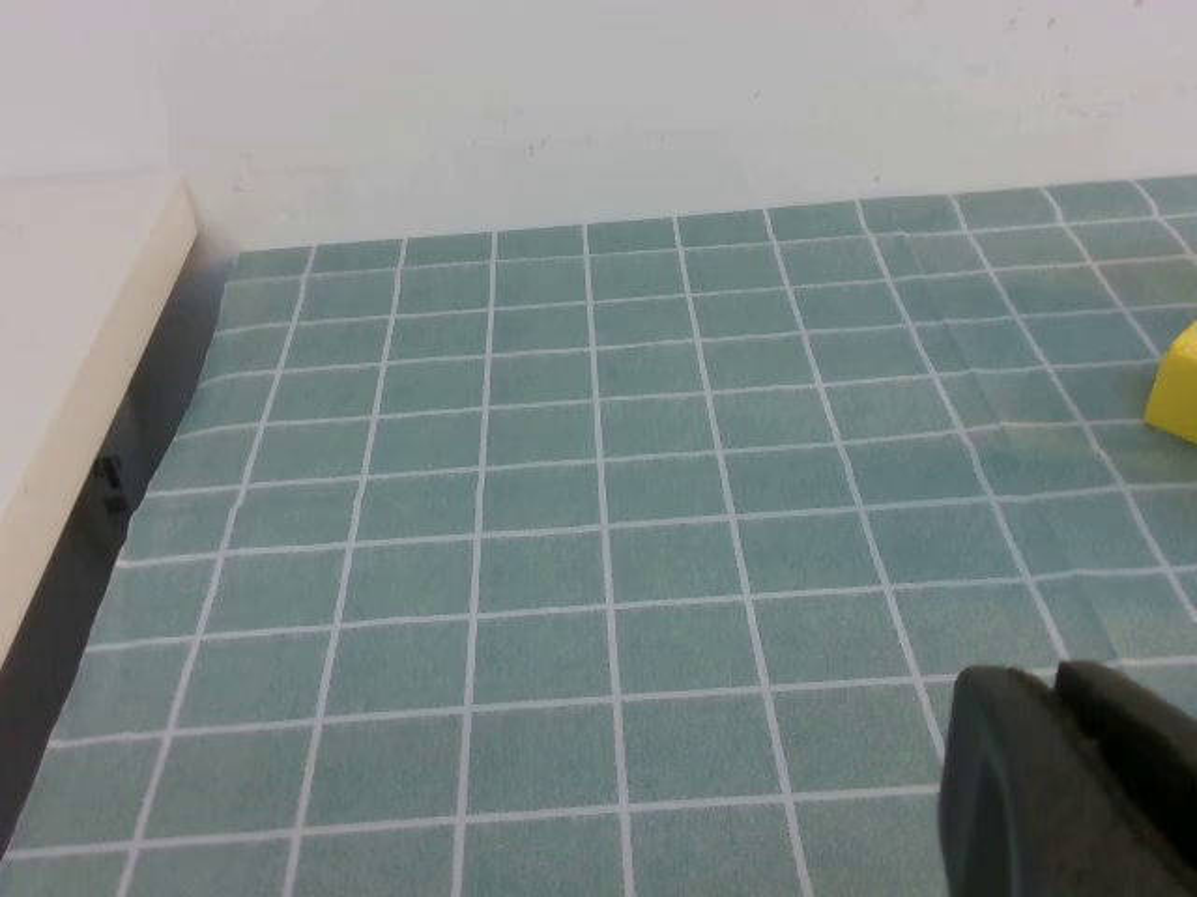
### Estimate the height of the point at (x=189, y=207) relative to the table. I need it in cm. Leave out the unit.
2.7

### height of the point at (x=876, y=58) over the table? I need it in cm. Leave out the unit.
7.6

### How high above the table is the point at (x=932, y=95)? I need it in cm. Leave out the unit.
5.4

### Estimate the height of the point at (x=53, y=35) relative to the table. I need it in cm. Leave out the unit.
12.0

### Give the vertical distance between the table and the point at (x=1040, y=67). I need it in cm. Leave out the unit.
6.4

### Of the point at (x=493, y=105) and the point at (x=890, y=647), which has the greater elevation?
point at (x=493, y=105)

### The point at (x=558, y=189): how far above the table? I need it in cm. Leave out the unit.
2.0

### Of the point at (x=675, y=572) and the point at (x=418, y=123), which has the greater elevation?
point at (x=418, y=123)

